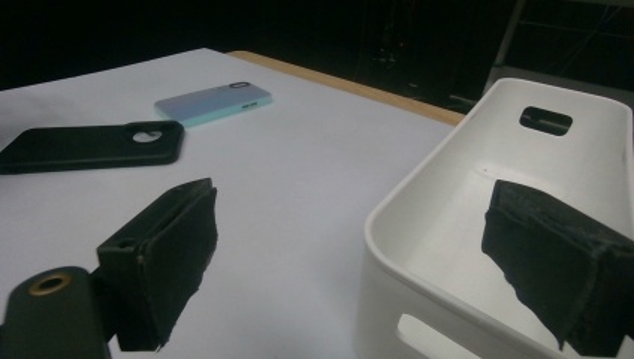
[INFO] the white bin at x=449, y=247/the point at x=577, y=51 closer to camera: The white bin at x=449, y=247.
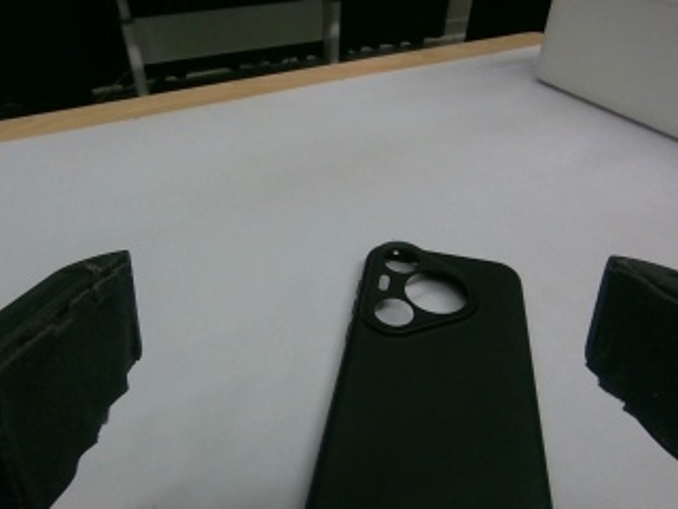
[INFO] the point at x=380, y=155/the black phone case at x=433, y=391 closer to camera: The black phone case at x=433, y=391.
